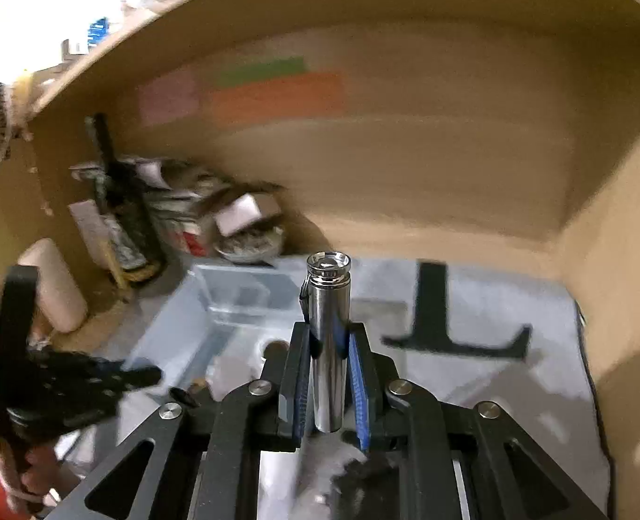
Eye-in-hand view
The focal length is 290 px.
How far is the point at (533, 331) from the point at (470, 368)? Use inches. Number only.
3.8
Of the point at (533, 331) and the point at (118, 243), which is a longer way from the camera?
point at (118, 243)
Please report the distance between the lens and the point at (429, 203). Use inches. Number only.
14.7
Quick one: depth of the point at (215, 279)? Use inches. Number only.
12.2
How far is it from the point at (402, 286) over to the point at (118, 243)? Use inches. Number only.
15.1
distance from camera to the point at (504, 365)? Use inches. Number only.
9.2
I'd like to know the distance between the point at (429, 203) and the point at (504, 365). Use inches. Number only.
9.1
